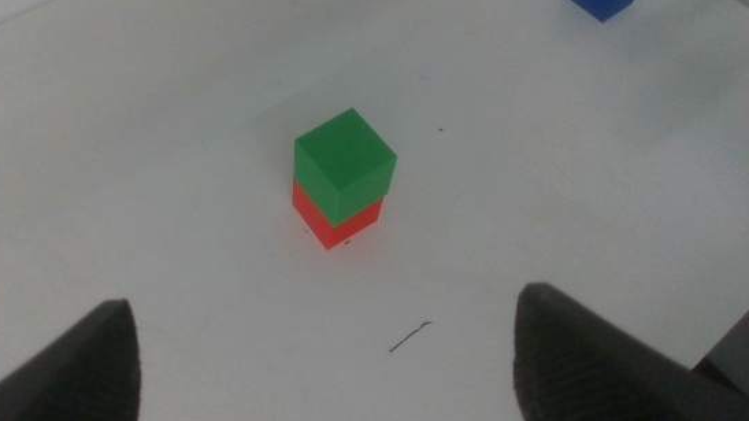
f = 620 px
Operator: Are the jaws nearer the green cube or the short dark scratch at (427, 322)?
Robot: green cube
